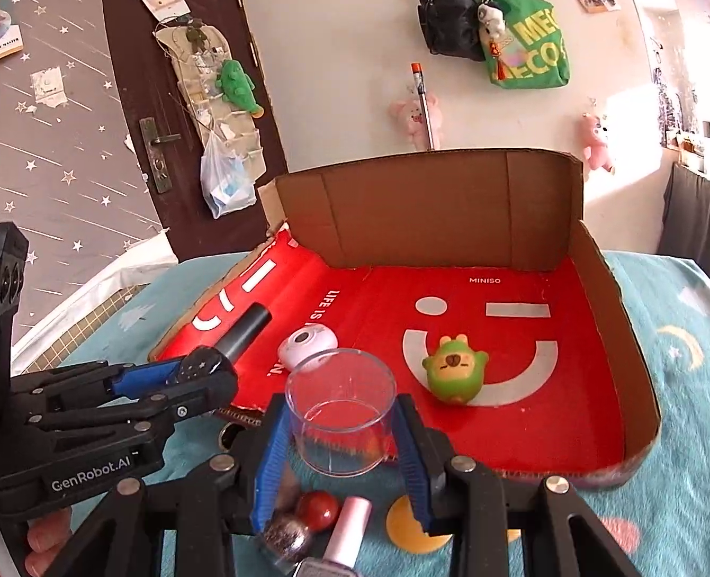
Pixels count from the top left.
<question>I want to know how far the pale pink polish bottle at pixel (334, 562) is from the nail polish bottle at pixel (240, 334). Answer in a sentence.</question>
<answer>In the real scene, the pale pink polish bottle at pixel (334, 562) and the nail polish bottle at pixel (240, 334) are separated by 14 cm, point to point.</answer>
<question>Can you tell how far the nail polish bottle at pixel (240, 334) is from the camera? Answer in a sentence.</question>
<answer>Looking through the camera, the nail polish bottle at pixel (240, 334) is about 18 cm away.</answer>
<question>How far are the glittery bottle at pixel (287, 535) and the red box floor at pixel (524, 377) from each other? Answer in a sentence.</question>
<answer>The segment joining the glittery bottle at pixel (287, 535) and the red box floor at pixel (524, 377) has a length of 20 cm.</answer>
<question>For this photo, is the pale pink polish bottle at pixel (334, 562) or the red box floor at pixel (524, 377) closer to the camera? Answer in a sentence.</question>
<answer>Of the pale pink polish bottle at pixel (334, 562) and the red box floor at pixel (524, 377), the one in front from the camera's view is the pale pink polish bottle.</answer>
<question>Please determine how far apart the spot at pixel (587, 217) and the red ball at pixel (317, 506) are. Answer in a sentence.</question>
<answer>The real-world distance between the spot at pixel (587, 217) and the red ball at pixel (317, 506) is approximately 151 cm.</answer>
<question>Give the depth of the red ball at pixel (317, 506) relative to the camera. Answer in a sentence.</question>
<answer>The distance between the lens and the red ball at pixel (317, 506) is 15 cm.</answer>
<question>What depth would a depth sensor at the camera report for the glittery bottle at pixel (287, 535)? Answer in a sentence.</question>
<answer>From the viewpoint of this photo, the glittery bottle at pixel (287, 535) is 13 cm away.</answer>
